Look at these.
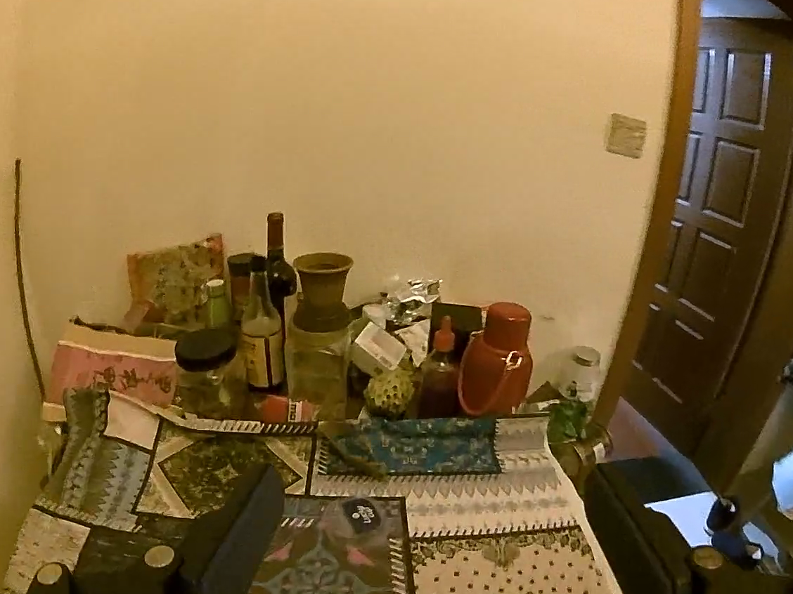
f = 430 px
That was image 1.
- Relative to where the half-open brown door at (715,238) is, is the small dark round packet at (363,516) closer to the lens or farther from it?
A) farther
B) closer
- B)
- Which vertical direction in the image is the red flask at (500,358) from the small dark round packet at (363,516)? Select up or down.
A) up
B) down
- A)
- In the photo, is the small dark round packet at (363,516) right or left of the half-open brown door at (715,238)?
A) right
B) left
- B)
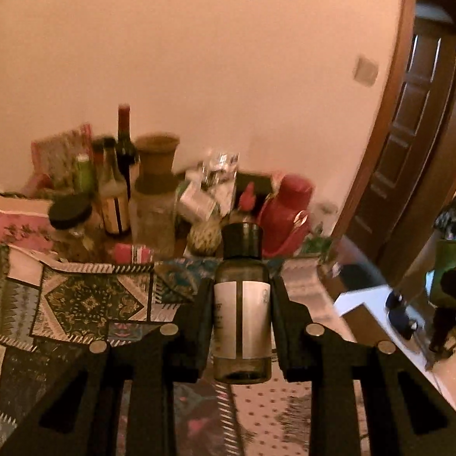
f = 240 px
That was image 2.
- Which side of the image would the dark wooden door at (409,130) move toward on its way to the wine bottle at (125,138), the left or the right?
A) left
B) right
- A)
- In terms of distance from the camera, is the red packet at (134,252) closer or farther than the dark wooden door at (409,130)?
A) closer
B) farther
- A)
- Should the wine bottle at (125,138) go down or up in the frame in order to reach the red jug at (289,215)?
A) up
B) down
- B)
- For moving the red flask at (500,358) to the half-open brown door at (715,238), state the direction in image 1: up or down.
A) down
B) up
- B)
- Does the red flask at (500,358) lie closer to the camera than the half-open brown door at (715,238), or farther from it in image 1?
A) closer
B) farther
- A)
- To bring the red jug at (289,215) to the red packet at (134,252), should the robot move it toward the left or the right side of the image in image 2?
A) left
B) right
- A)
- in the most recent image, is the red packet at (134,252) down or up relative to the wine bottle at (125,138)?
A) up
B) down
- B)
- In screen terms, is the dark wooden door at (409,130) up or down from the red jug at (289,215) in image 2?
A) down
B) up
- B)
